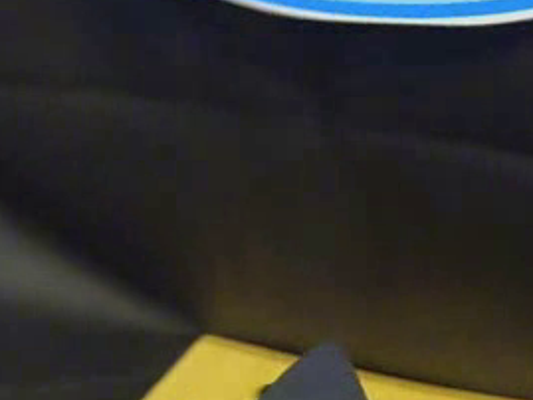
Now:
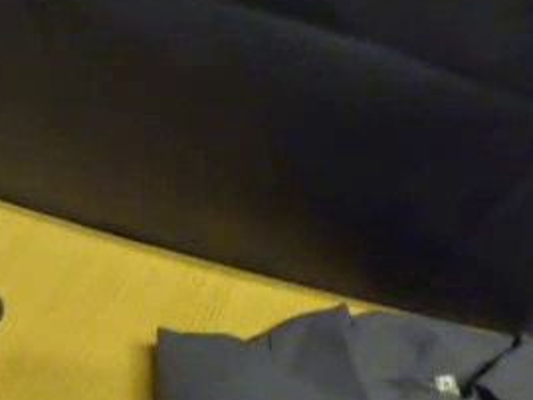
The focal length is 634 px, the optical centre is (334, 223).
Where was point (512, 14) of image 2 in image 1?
out of view
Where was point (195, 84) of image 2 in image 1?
out of view
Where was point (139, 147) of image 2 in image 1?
[484, 308]
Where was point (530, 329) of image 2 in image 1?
out of view
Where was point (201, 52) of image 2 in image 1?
out of view
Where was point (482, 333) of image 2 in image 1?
out of view
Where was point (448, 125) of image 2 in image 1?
out of view
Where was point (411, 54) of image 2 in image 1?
out of view
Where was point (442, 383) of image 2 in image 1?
out of view
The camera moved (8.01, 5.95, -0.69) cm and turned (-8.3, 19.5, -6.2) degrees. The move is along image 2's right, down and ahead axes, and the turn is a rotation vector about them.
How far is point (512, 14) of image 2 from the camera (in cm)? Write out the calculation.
In image 1: out of view, so can't triangulate
Depth by eye ≈ 28.0 cm
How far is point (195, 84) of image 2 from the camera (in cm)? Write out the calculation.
In image 1: out of view, so can't triangulate
Depth by eye ≈ 33.6 cm
